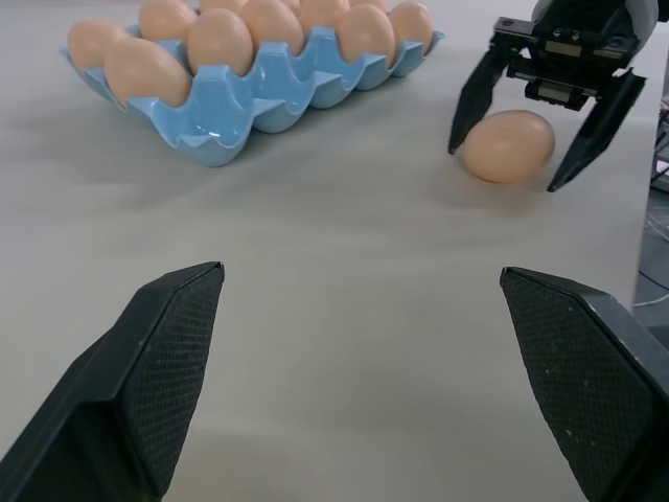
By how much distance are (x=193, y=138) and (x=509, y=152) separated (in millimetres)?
151

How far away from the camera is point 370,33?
0.834ft

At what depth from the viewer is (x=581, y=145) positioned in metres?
0.207

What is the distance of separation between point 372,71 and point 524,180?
0.114 meters

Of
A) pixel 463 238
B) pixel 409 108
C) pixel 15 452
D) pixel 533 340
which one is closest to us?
pixel 15 452

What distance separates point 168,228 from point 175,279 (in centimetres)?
11.9

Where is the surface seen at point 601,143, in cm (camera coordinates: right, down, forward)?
(13.5, -5.5, 20.5)

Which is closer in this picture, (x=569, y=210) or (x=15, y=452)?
(x=15, y=452)

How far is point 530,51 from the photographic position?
0.233 meters

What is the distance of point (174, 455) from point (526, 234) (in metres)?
0.179

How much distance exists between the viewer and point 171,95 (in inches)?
8.38

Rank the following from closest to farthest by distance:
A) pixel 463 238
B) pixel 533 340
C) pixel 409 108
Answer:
pixel 533 340, pixel 463 238, pixel 409 108

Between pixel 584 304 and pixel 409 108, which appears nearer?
pixel 584 304

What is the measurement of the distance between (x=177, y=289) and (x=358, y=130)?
0.207 m

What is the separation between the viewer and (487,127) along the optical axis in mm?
205

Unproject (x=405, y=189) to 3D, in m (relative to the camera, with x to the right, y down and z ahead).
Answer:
(0.037, -0.033, 0.218)

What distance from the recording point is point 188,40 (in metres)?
0.232

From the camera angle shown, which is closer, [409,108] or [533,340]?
[533,340]

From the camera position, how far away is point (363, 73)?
25.9cm

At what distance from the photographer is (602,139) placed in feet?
0.672

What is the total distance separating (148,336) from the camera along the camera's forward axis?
0.209 feet

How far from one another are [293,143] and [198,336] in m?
0.180

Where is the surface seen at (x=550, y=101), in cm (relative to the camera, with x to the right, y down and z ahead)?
(12.8, -8.9, 24.2)
